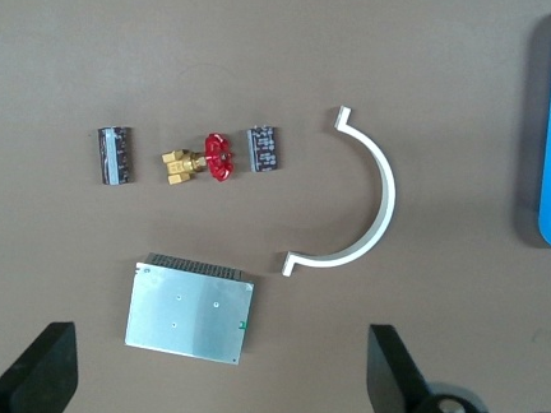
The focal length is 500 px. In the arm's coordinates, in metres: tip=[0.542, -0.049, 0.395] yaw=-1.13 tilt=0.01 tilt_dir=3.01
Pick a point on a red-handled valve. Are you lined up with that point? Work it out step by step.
Red-handled valve: at (198, 161)
Going straight down, the gripper lands at: (246, 185)
Gap right in the image ≈ -0.051 m
Gap up in the image ≈ 0.031 m
Image right, in the arm's axes = (cos(yaw), sin(yaw)) = (cos(-1.13), sin(-1.13)) = (0.427, -0.904)
Image up, in the arm's axes = (-sin(yaw), cos(yaw)) = (0.904, 0.427)
Move = gap right × image right + gap up × image up = -0.051 × (0.427, -0.904) + 0.031 × (0.904, 0.427) = (0.006, 0.059) m
Goal = tip + move = (0.542, -0.049) + (0.006, 0.059) = (0.548, 0.010) m
Length of the move = √(0.006² + 0.059²) = 0.059 m
Lined up (within 0.02 m)? 0.059 ≥ 0.02, so no
